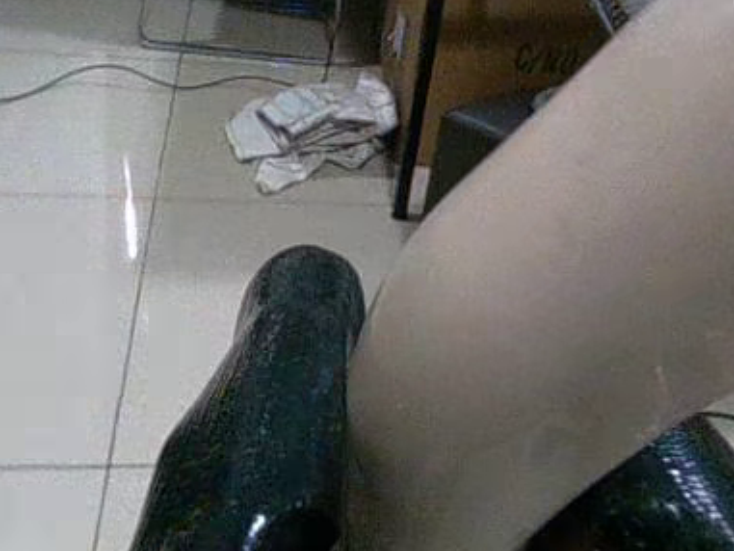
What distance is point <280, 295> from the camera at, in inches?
2.9 in
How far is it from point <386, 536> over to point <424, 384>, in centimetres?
1.8 cm
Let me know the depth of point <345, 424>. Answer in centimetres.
6.3 cm
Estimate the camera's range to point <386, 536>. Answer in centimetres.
7.0 cm
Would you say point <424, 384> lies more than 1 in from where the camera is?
yes
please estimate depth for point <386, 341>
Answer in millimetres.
63 mm
